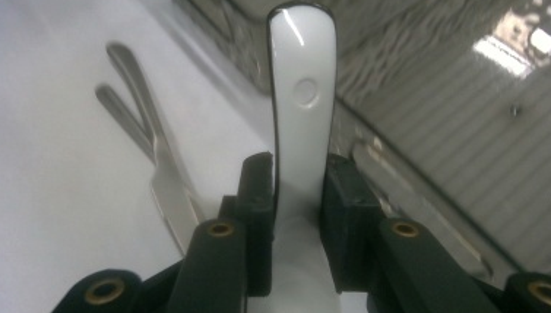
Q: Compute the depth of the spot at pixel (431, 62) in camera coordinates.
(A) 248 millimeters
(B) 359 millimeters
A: A
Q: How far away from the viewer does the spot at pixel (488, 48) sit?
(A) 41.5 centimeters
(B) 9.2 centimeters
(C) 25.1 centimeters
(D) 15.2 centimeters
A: C
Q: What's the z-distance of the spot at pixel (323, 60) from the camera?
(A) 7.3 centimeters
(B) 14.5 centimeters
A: A
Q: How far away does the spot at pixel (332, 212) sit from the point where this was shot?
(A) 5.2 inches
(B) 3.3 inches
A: B
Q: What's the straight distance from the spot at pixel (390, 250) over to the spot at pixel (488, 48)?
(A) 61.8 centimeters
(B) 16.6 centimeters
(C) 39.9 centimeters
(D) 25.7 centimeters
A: D
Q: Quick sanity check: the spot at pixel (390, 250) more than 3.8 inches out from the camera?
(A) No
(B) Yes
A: A
